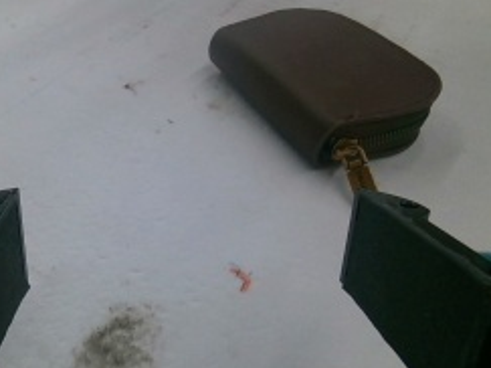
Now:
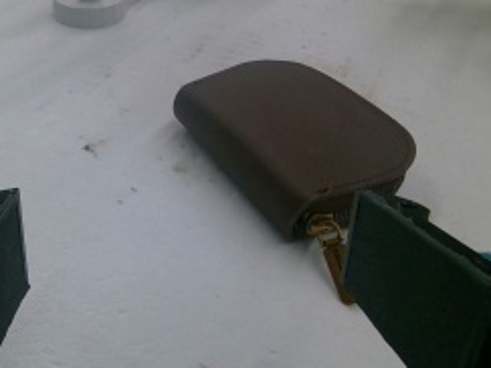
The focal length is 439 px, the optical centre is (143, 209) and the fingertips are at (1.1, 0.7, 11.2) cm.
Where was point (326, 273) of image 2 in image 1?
[349, 195]
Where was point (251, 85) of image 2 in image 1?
[282, 30]
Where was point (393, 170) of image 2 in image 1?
[417, 103]
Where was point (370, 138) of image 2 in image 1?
[397, 75]
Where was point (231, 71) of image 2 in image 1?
[263, 18]
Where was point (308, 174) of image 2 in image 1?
[334, 104]
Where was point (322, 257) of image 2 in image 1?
[346, 181]
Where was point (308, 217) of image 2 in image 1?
[333, 142]
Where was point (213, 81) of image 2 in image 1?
[246, 26]
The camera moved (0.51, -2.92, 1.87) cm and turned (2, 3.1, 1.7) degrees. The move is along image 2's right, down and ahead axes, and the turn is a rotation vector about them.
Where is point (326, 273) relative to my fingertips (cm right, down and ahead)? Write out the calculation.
Same point in image 1: (349, 195)
Lens distortion: small
With the camera's turn undone = (349, 195) rotated by (-2, -3.1, -1.7) degrees = (320, 205)
Disparity in y = 205 − 273 = -68 px
Pixels from centre = 205 − 209 = -4 px
Depth = (focal length × move down − pixels from centre × move ahead) / disparity = (439 × (-2.92) − (-4) × 1.87) / (-68) = (-1281.88 − (-7.48)) / (-68) = -1274.4 / (-68) = 18.7 cm
Right of the camera = (x − centre x) × depth / focal length = (326 − 143) × 18.7 / 439 = 7.8 cm
Down from the camera = (y − centre y) × depth / focal length = (273 − 209) × 18.7 / 439 = 2.7 cm
From the fingertips = (right, down, depth) − fingertips = (7.8, 2.7, 18.7) − (1.1, 0.7, 11.2) = (6.7, 2.0, 7.5) cm
Between the fingers? no
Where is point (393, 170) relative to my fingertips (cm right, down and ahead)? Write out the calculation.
Same point in image 1: (417, 103)
Lens distortion: small
With the camera's turn undone = (417, 103) rotated by (-2, -3.1, -1.7) degrees = (380, 115)
Disparity in y = 115 − 170 = -55 px
Pixels from centre = 115 − 209 = -94 px
Depth = (focal length × move down − pixels from centre × move ahead) / disparity = (439 × (-2.92) − (-94) × 1.87) / (-55) = (-1281.88 − (-175.78)) / (-55) = -1106.1 / (-55) = 20.1 cm
Right of the camera = (x − centre x) × depth / focal length = (393 − 143) × 20.1 / 439 = 11.4 cm
Down from the camera = (y − centre y) × depth / focal length = (170 − 209) × 20.1 / 439 = -1.8 cm
From the fingertips = (right, down, depth) − fingertips = (11.4, -1.8, 20.1) − (1.1, 0.7, 11.2) = (10.3, -2.5, 8.9) cm
Between the fingers? no
